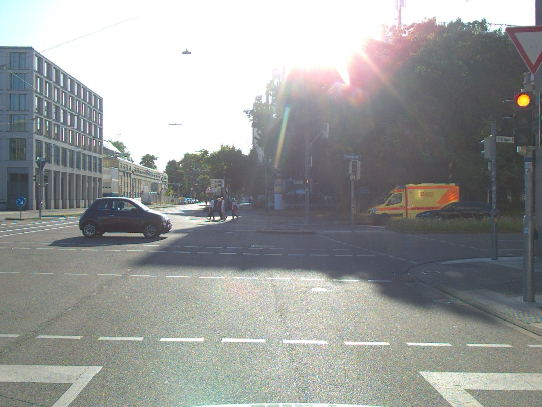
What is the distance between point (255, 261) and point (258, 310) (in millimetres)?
6355

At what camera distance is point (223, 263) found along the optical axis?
13.7m

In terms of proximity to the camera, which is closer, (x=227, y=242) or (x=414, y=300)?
(x=414, y=300)

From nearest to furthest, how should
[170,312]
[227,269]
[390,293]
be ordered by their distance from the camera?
[170,312]
[390,293]
[227,269]

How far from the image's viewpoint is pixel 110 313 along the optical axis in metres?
7.51

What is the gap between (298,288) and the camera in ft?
32.9

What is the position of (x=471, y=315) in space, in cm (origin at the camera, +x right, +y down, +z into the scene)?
(288, 154, 793)

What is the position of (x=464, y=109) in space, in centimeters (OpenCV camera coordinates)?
(1508, -698, 4281)

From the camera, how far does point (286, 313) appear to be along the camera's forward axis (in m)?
7.96

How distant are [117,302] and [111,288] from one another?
1213 millimetres

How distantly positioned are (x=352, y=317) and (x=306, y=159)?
3343 cm

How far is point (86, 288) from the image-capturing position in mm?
9566

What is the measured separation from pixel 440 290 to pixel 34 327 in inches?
279

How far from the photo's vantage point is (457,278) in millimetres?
11318

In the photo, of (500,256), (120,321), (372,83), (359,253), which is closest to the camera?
(120,321)

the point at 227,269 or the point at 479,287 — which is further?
the point at 227,269

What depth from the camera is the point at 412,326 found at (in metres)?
7.12

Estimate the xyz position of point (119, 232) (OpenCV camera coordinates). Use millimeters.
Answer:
(-5861, 1050, 21057)

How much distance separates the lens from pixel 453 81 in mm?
42124

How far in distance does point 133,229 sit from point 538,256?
13953mm

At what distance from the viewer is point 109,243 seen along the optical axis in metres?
18.9

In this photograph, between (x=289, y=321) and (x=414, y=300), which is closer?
(x=289, y=321)

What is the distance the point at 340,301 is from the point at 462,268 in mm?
4967
